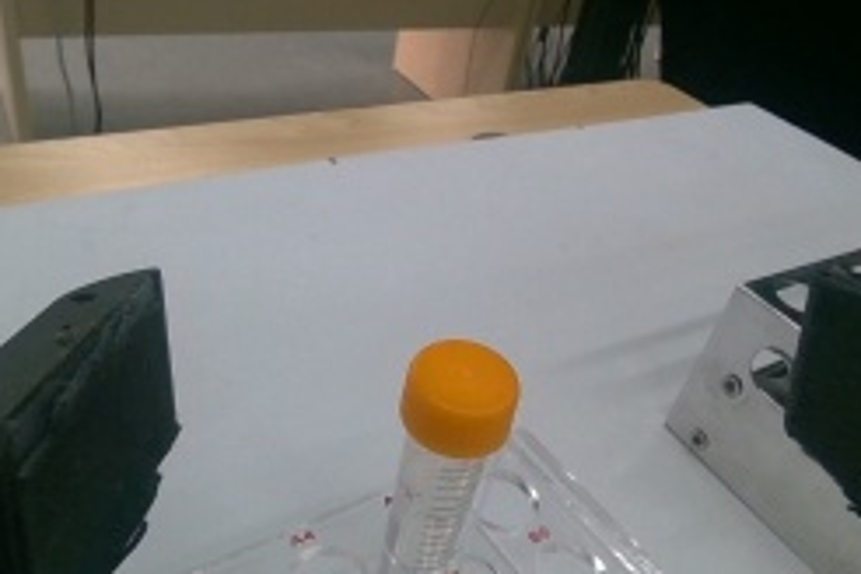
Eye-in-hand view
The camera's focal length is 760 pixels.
width of the orange cap at (x=460, y=390)? Give it in millimetres.

19mm

How far away from the viewer does the orange cap at (x=460, y=390) sit? Give it in millimetres.

135mm

